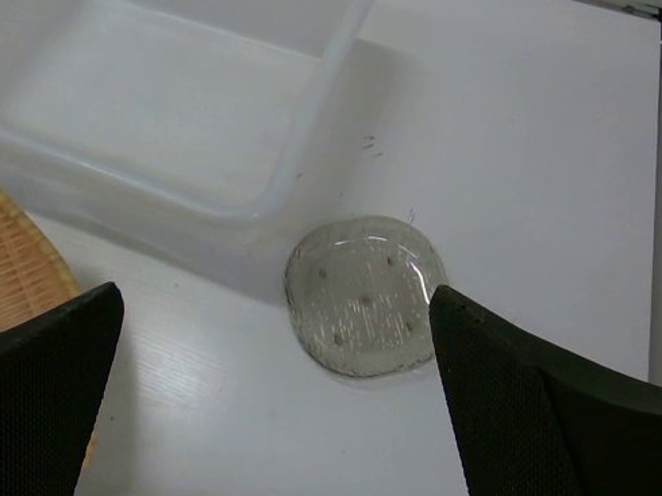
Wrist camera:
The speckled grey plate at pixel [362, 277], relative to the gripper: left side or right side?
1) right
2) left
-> 1
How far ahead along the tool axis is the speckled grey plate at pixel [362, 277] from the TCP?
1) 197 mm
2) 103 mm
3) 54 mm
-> 1
